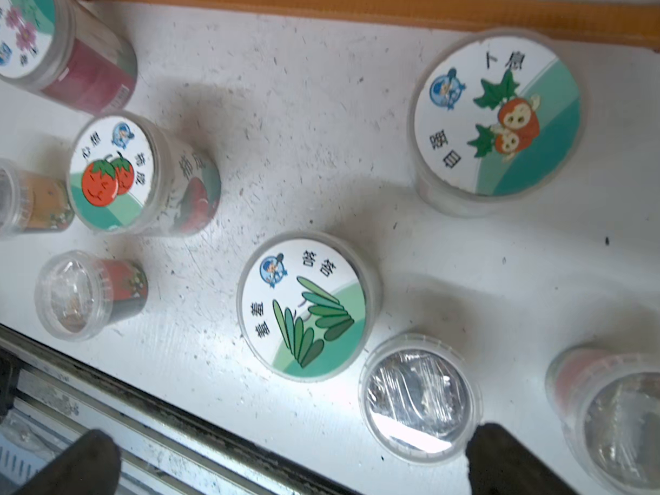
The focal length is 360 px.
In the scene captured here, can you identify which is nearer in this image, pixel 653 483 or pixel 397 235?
pixel 653 483

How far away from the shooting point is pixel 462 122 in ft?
0.648

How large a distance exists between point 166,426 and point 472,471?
308 mm

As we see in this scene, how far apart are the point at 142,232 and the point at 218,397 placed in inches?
5.94

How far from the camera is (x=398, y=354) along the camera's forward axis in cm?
22.1

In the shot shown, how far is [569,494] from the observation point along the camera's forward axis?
0.073 m

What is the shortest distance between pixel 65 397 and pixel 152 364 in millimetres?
113

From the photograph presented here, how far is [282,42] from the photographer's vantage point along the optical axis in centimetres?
30.6

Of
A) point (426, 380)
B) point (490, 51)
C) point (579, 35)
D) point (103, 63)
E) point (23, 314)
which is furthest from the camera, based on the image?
point (23, 314)

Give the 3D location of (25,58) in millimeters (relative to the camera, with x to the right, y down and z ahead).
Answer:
(-238, -137, 253)

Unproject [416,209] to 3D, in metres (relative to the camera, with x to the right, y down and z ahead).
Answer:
(0.063, -0.027, 0.285)

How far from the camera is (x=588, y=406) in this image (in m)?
0.205

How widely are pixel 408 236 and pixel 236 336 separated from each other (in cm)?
16.3

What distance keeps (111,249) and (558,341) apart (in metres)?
0.381

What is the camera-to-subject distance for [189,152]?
0.275m

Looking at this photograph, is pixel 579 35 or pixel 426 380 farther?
pixel 579 35

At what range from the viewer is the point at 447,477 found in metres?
0.278

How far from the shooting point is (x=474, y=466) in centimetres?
9.9

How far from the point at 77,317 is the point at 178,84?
0.699 ft

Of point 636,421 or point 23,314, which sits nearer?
point 636,421

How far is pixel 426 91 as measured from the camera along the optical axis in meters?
0.201

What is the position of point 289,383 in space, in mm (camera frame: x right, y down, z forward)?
(-35, 106, 301)

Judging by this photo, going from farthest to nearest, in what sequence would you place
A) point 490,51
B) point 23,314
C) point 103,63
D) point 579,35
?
point 23,314
point 103,63
point 579,35
point 490,51
